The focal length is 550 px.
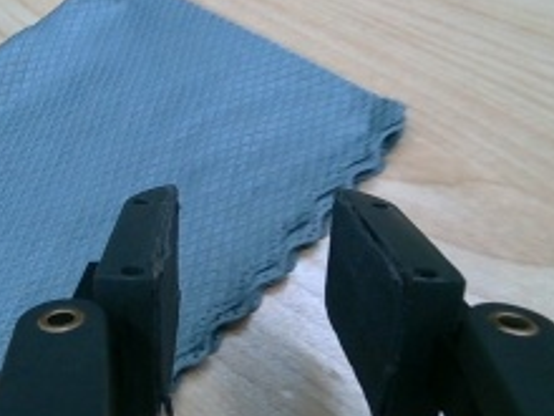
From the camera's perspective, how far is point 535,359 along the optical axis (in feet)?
0.206

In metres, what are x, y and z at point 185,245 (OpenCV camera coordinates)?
(-0.023, 0.009, 0.136)

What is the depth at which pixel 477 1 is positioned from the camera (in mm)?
201

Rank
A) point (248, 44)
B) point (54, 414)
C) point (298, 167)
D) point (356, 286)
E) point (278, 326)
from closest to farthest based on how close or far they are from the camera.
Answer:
1. point (54, 414)
2. point (356, 286)
3. point (278, 326)
4. point (298, 167)
5. point (248, 44)

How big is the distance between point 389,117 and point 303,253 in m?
0.048

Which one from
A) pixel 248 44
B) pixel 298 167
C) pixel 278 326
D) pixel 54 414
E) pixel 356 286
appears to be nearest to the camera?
pixel 54 414

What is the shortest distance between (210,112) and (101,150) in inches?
1.31

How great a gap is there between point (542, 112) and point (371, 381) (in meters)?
0.123

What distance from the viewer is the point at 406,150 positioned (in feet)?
0.525

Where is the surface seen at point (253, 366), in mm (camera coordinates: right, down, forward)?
(-6, 35, 122)

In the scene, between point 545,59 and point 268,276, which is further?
point 545,59

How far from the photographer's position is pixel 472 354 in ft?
0.216

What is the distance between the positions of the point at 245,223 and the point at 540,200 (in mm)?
77

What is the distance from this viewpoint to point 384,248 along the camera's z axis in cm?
7.8

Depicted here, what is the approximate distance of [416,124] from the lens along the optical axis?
0.544ft

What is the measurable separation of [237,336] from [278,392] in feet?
0.051

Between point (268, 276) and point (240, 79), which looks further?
point (240, 79)

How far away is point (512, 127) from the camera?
16.6 cm

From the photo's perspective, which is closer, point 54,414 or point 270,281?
point 54,414

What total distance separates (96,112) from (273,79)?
0.178 ft

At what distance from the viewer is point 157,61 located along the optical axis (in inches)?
6.75

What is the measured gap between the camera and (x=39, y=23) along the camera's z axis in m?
0.177

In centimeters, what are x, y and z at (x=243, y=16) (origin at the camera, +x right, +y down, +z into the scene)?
(-1.3, -6.8, 19.6)
